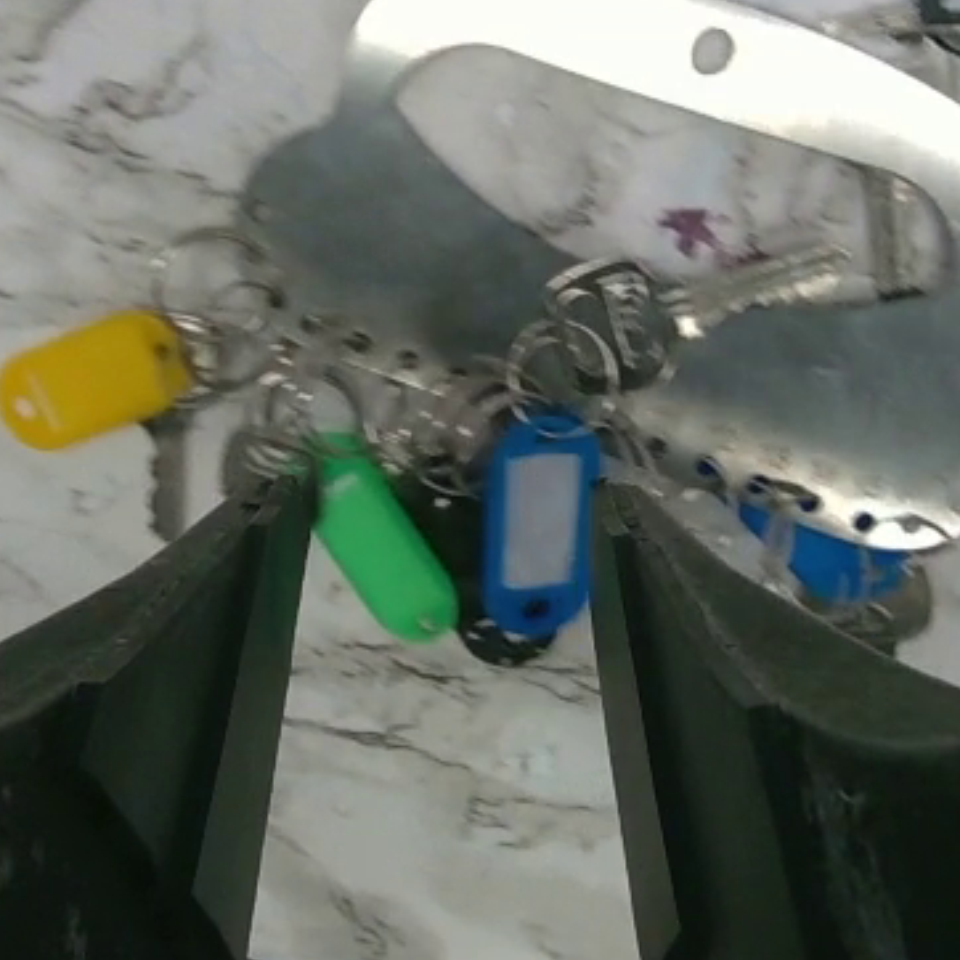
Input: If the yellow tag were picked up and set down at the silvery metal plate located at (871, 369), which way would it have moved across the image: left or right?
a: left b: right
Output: b
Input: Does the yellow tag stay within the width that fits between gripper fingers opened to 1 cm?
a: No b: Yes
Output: a
